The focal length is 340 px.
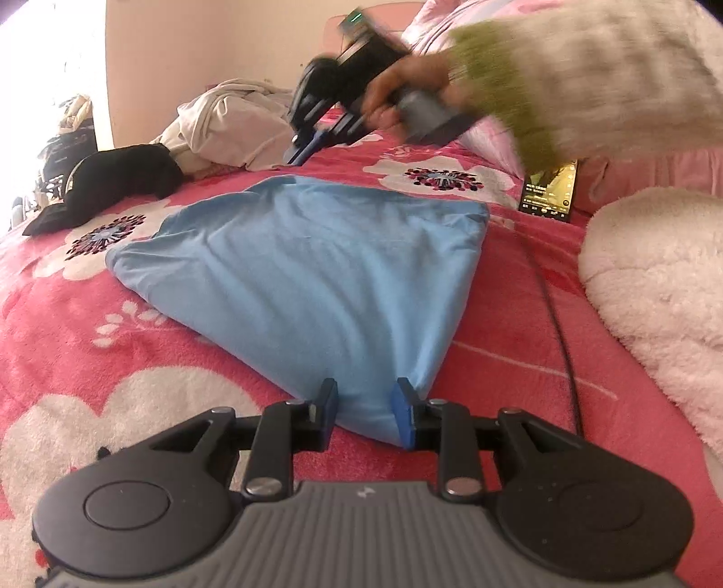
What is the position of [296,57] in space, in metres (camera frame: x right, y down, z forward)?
(-0.353, -1.362, 1.418)

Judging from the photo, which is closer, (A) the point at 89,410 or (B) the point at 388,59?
(A) the point at 89,410

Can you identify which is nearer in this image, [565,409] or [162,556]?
[162,556]

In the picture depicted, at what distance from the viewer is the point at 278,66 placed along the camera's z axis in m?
1.494

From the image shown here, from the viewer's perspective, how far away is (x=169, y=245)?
0.876 feet

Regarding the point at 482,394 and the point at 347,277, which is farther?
the point at 347,277

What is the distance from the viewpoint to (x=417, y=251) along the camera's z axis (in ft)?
0.784

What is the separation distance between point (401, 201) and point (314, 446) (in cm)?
27.0

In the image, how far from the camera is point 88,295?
0.781ft

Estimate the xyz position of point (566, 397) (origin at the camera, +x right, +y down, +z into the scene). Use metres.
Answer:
(0.118, 0.049, 0.167)

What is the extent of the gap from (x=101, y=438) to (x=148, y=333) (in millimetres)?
83

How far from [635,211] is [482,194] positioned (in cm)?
26.1

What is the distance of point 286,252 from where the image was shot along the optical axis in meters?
0.245

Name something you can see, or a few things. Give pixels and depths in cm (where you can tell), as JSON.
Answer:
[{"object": "black garment", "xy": [118, 177], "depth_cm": 45.4}, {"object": "pink flowered blanket", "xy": [91, 344], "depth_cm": 18.8}, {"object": "white fluffy cushion", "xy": [655, 272]}, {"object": "folded light-blue garment", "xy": [316, 281], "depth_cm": 21.8}, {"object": "crumpled white garment", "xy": [226, 122], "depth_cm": 49.9}, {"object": "lit phone", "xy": [549, 190], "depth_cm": 37.7}]

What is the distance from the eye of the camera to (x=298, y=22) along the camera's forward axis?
1269 millimetres

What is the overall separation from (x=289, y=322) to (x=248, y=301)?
3.4 cm

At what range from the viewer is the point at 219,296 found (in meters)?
0.207

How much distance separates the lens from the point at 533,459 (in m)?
0.065
